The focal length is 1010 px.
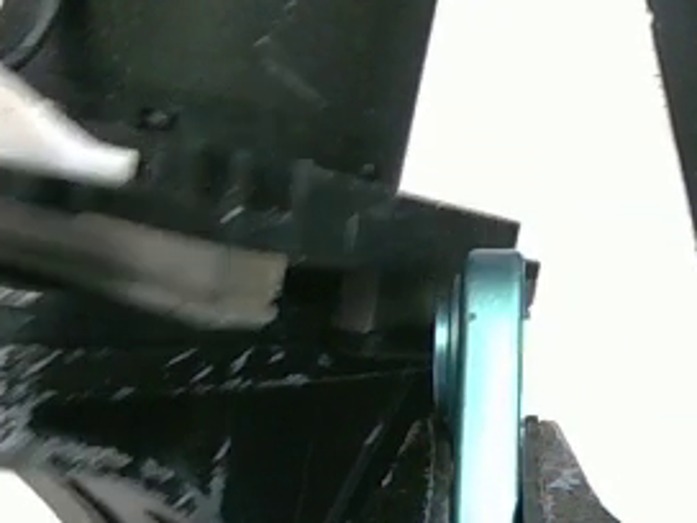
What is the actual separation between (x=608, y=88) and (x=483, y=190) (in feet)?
0.274

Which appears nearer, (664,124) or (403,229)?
(403,229)

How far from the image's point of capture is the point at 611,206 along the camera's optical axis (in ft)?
1.423

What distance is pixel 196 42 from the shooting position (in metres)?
0.122

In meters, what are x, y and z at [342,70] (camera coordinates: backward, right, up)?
(-0.128, 0.000, 0.023)

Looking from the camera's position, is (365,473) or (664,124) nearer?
(365,473)

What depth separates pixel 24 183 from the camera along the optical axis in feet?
0.319

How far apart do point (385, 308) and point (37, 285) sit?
4.8 centimetres

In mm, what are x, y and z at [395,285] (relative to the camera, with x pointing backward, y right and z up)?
(-132, 6, -3)

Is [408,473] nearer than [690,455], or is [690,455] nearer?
[408,473]

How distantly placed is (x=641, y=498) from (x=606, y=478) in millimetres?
16

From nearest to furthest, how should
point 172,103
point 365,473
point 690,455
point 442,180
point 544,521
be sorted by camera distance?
point 544,521 < point 172,103 < point 365,473 < point 690,455 < point 442,180

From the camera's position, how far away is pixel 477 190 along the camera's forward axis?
0.444 m

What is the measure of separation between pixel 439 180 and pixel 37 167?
1.179ft

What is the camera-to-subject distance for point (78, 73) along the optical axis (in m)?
0.123

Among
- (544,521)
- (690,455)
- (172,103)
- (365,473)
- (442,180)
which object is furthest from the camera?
(442,180)

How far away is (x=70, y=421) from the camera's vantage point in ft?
0.354

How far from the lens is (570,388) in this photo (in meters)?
0.393

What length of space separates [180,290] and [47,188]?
15 millimetres

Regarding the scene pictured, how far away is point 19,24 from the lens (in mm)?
123

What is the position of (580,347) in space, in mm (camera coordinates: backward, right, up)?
(-401, 95, -35)

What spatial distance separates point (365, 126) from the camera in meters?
0.133

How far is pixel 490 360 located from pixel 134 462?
4.2 centimetres
